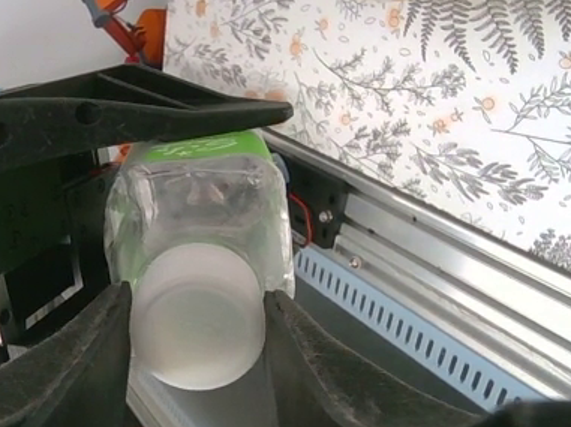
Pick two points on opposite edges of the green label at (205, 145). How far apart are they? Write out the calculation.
True size ~ 3.9 cm
Opposite edges: (150, 147), (264, 144)
Size in the image = sqrt((264 - 150)**2 + (147 - 144)**2) = 114 px
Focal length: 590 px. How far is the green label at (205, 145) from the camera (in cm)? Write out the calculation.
Depth = focal length * true size / size in the image = 590 * 3.9 / 114 = 20.2 cm
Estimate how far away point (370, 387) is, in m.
0.082
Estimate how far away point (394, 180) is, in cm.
49.7
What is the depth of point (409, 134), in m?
0.477
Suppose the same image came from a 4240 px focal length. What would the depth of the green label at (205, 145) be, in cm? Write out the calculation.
Depth = focal length * true size / size in the image = 4240 * 3.9 / 114 = 145.1 cm
